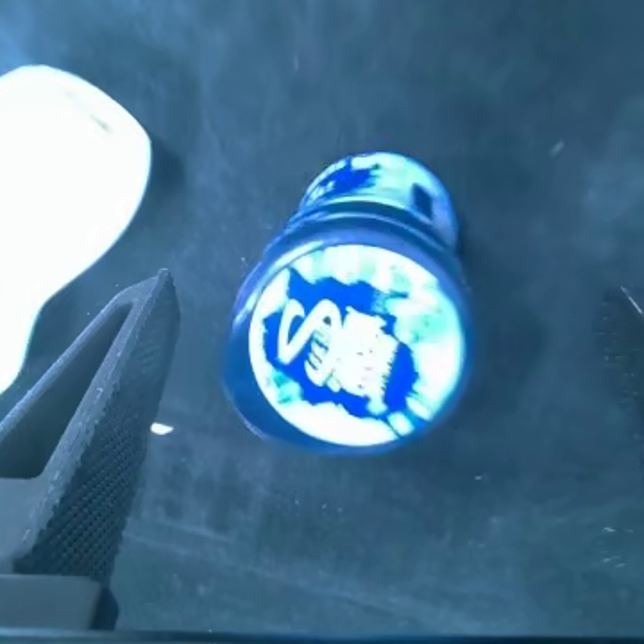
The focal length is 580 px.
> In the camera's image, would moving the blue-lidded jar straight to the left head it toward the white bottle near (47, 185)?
yes
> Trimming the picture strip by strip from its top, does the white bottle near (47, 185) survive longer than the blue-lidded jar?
no
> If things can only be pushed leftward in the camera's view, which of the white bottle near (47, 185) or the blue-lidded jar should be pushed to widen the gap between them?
the white bottle
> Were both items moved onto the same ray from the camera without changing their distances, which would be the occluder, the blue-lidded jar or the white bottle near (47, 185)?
the blue-lidded jar
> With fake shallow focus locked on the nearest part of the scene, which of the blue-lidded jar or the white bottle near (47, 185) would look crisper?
the blue-lidded jar
